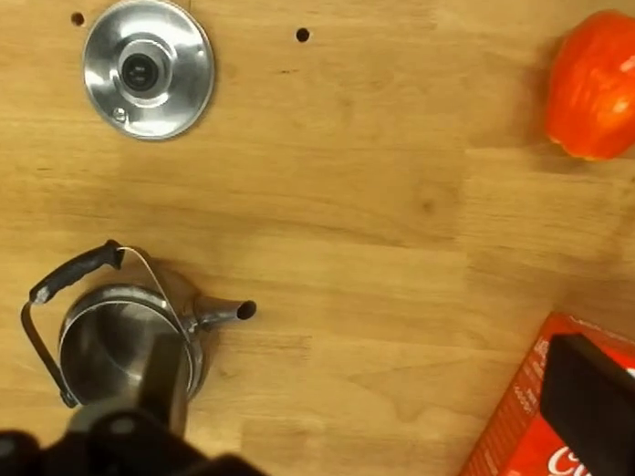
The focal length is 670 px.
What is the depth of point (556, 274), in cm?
49.9
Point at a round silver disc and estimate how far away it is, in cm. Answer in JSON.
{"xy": [149, 63], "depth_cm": 45.0}
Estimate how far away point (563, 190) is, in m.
0.479
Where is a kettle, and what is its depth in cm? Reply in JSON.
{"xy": [140, 306], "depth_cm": 46.1}
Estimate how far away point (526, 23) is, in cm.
44.7
